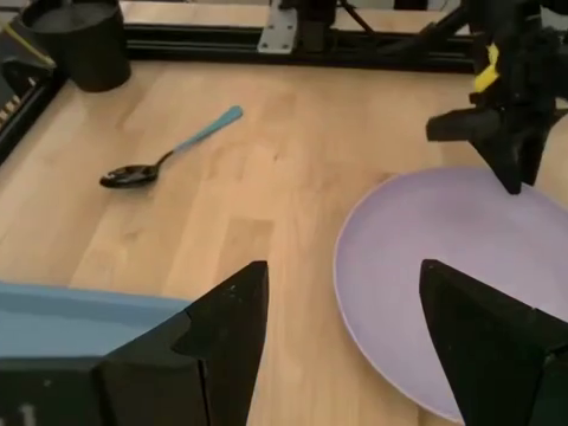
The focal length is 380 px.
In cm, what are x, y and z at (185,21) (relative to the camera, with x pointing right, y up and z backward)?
(-16.8, 32.6, -66.5)

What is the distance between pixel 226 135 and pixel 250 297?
0.436 m

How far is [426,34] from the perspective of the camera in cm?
54.4

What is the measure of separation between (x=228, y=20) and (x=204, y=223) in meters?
0.411

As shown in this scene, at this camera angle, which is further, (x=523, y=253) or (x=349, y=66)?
(x=349, y=66)

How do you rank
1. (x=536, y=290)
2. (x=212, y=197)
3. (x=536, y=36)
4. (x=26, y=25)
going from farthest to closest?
(x=26, y=25) > (x=212, y=197) > (x=536, y=290) > (x=536, y=36)

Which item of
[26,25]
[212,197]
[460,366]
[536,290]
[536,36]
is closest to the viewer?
[460,366]

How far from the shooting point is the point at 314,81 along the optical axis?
0.559 meters

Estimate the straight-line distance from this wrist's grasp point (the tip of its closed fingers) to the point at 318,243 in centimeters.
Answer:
28.8

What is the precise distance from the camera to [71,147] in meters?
0.505

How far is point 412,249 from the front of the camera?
38.3 cm

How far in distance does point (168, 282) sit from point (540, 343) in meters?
0.361

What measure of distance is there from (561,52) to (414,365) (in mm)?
277

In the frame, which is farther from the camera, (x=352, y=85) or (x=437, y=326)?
(x=352, y=85)

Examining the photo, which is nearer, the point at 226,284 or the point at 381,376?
the point at 226,284

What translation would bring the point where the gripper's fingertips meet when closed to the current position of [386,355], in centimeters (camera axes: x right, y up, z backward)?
(7.1, -10.2, -21.2)

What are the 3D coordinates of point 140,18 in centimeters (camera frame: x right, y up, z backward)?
(-25.0, 33.9, -68.3)

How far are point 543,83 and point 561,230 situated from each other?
6.54 inches

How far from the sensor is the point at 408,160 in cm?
45.5

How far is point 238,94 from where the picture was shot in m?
0.549

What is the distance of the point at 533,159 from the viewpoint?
0.367 meters

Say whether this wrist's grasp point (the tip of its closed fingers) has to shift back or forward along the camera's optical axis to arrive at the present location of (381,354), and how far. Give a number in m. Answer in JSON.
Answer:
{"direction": "forward", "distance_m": 0.209}

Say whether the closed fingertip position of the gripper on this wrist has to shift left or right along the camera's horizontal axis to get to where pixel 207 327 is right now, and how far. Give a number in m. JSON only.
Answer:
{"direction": "left", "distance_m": 0.031}

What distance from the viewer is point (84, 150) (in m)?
0.499

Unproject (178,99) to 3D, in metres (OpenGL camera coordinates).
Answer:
(-0.148, 0.159, -0.549)

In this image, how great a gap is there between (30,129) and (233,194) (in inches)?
12.13

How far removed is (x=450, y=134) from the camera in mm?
314
